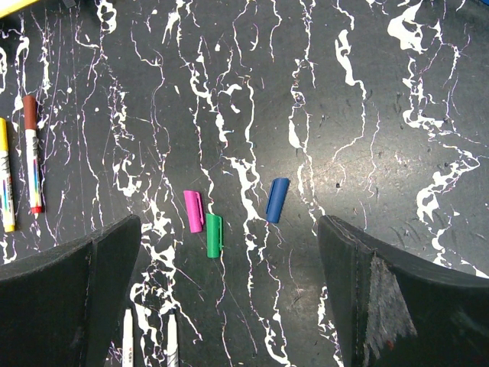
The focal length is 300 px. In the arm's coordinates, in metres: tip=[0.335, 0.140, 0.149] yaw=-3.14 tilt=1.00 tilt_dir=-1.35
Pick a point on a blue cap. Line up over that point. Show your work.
Blue cap: pixel (279, 187)
Where the gripper would land: (277, 216)
Offset right in the image ≈ 0.002 m
Offset up in the image ≈ 0.025 m
Image right, in the arm's axes = (cos(yaw), sin(yaw)) = (cos(-3.14), sin(-3.14)) = (-1.000, -0.002)
Image up, in the arm's axes = (-sin(yaw), cos(yaw)) = (0.002, -1.000)
Move = offset right × image right + offset up × image up = 0.002 × (-1.000, -0.002) + 0.025 × (0.002, -1.000) = (-0.002, -0.025) m
Target = tip + move = (0.335, 0.140) + (-0.002, -0.025) = (0.333, 0.115) m
Distance to move = √((-0.002)² + (-0.025)²) = 0.025 m
Already lined up (within 0.02 m)? 0.025 ≥ 0.02, so no
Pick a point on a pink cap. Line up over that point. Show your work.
Pink cap: pixel (192, 196)
Where the gripper would land: (277, 216)
Offset right in the image ≈ -0.082 m
Offset up in the image ≈ 0.018 m
Image right, in the arm's axes = (cos(yaw), sin(yaw)) = (cos(-3.14), sin(-3.14)) = (-1.000, -0.002)
Image up, in the arm's axes = (-sin(yaw), cos(yaw)) = (0.002, -1.000)
Move = offset right × image right + offset up × image up = -0.082 × (-1.000, -0.002) + 0.018 × (0.002, -1.000) = (0.082, -0.018) m
Target = tip + move = (0.335, 0.140) + (0.082, -0.018) = (0.417, 0.122) m
Distance to move = √(0.082² + (-0.018)²) = 0.084 m
Already lined up (within 0.02 m)? 0.084 ≥ 0.02, so no
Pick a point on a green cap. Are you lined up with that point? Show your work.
Green cap: pixel (212, 221)
Where the gripper would land: (277, 216)
Offset right in the image ≈ -0.061 m
Offset up in the image ≈ -0.005 m
Image right, in the arm's axes = (cos(yaw), sin(yaw)) = (cos(-3.14), sin(-3.14)) = (-1.000, -0.002)
Image up, in the arm's axes = (-sin(yaw), cos(yaw)) = (0.002, -1.000)
Move = offset right × image right + offset up × image up = -0.061 × (-1.000, -0.002) + (-0.005) × (0.002, -1.000) = (0.061, 0.005) m
Target = tip + move = (0.335, 0.140) + (0.061, 0.005) = (0.396, 0.145) m
Distance to move = √(0.061² + 0.005²) = 0.061 m
Lined up (within 0.02 m)? 0.061 ≥ 0.02, so no
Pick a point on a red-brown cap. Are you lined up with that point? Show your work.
Red-brown cap: pixel (29, 101)
Where the gripper would land: (277, 216)
Offset right in the image ≈ -0.299 m
Offset up in the image ≈ 0.135 m
Image right, in the arm's axes = (cos(yaw), sin(yaw)) = (cos(-3.14), sin(-3.14)) = (-1.000, -0.002)
Image up, in the arm's axes = (-sin(yaw), cos(yaw)) = (0.002, -1.000)
Move = offset right × image right + offset up × image up = -0.299 × (-1.000, -0.002) + 0.135 × (0.002, -1.000) = (0.299, -0.134) m
Target = tip + move = (0.335, 0.140) + (0.299, -0.134) = (0.634, 0.006) m
Distance to move = √(0.299² + (-0.134)²) = 0.328 m
Lined up (within 0.02 m)? 0.328 ≥ 0.02, so no
